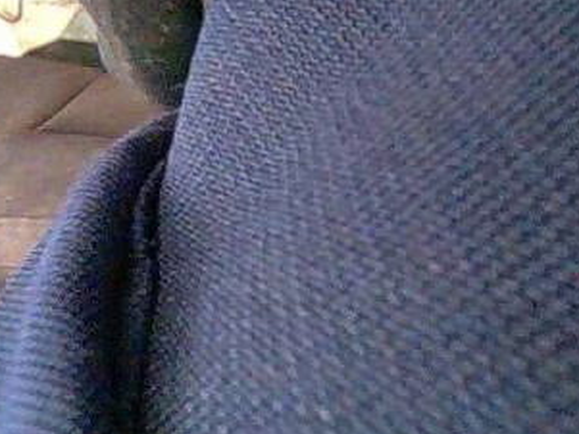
Depth reading at the spot at pixel [97, 177]?

3.0 inches

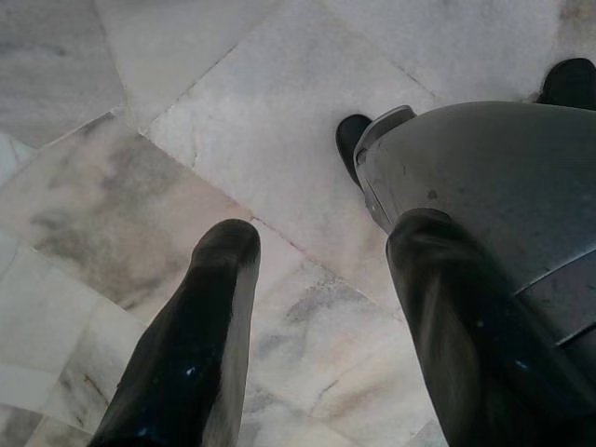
Depth reading at the spot at pixel [155, 188]?

23.8 inches

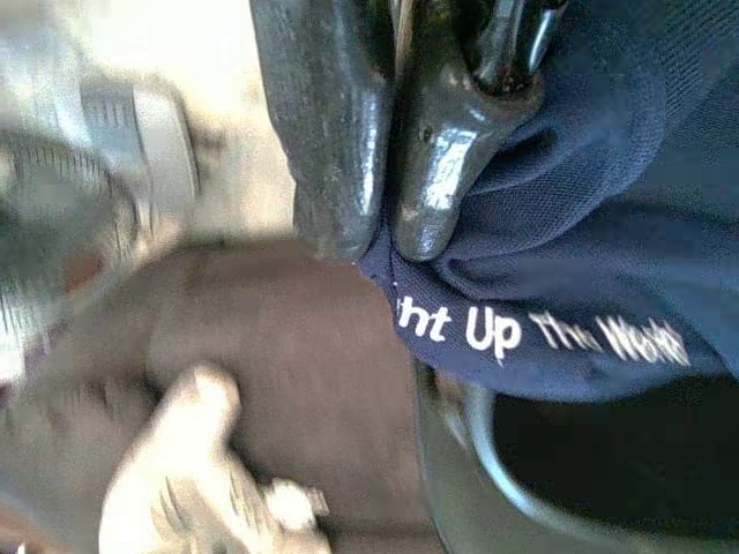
Depth reading at the spot at pixel [117, 133]?

31.5 inches

